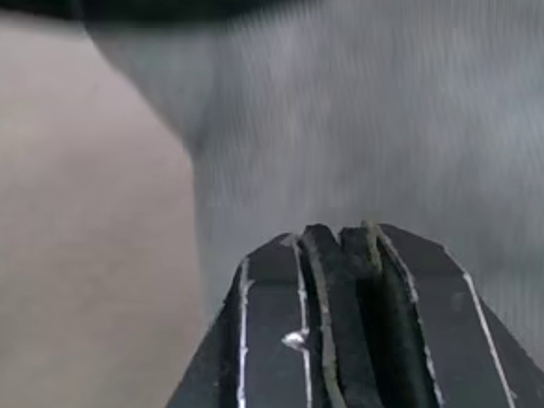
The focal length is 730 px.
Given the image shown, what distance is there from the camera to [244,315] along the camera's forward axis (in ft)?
0.236

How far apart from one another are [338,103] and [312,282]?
57mm

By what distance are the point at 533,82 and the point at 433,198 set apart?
0.027 metres

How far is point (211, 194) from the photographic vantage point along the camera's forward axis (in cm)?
14.1

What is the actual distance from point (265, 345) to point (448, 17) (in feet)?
0.250

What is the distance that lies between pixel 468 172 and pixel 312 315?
2.40 inches

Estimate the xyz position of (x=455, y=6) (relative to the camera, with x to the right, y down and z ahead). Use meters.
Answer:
(0.031, -0.033, 0.121)

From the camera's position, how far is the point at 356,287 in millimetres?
78

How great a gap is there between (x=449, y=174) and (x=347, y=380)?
0.065 metres

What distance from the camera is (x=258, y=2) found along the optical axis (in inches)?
5.00

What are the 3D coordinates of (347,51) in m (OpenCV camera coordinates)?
(0.013, -0.027, 0.127)

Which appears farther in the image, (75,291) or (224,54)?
(75,291)

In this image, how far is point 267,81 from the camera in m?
0.130

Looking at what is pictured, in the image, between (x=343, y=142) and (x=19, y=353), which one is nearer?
(x=343, y=142)

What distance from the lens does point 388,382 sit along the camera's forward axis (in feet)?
0.223

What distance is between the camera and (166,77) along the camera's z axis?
5.39 inches

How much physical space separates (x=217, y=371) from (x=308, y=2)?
79 mm

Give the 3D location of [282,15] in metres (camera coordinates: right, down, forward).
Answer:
(0.002, -0.033, 0.128)

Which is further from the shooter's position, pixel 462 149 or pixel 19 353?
pixel 19 353

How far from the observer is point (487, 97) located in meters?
0.124

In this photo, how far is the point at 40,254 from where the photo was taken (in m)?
0.184
